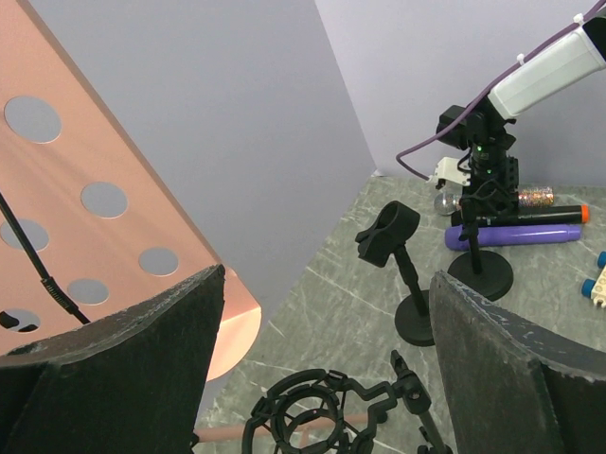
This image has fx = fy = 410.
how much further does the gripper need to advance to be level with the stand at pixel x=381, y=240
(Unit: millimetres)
About 267 mm
